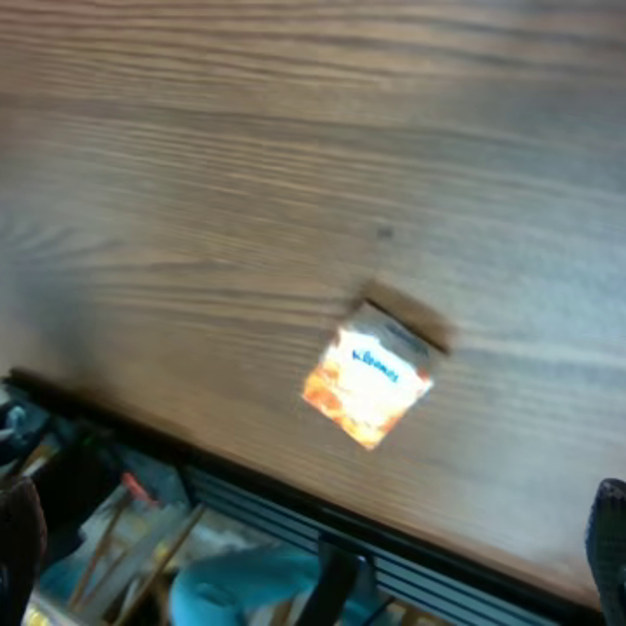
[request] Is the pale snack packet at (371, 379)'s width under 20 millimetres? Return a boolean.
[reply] False
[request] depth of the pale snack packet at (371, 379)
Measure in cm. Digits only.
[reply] 28.2
